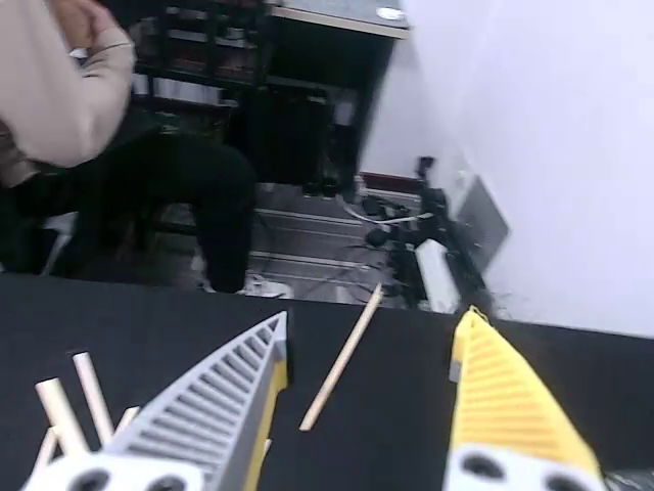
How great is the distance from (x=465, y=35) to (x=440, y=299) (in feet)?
2.783

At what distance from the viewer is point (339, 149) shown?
2.005 meters

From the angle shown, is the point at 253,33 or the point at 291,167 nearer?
the point at 253,33

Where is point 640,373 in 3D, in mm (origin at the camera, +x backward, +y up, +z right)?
(-536, -155, 375)

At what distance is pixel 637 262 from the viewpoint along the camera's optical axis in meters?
0.888

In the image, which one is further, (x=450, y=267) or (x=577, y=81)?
(x=450, y=267)

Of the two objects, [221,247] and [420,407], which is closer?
[420,407]

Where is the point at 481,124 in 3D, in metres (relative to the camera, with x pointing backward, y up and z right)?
(-1.490, 0.370, 0.532)

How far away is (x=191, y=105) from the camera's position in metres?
1.791

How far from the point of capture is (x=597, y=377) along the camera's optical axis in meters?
0.521

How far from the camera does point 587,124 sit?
3.425ft

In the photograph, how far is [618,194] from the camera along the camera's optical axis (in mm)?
941

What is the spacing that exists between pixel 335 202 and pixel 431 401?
4.554 feet

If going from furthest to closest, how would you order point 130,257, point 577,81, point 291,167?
point 291,167
point 130,257
point 577,81

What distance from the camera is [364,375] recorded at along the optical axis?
0.476 m

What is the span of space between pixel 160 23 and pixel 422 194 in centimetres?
106.5

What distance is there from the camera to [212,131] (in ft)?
5.643

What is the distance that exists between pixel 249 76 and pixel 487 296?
911 millimetres

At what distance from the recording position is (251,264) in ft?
4.982

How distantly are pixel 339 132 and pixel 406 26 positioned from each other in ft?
1.972

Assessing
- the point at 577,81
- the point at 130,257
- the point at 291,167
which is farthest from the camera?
the point at 291,167

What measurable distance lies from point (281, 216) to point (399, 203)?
48.5cm

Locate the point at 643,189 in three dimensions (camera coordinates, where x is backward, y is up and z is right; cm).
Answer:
(-88.4, 9.5, 62.4)
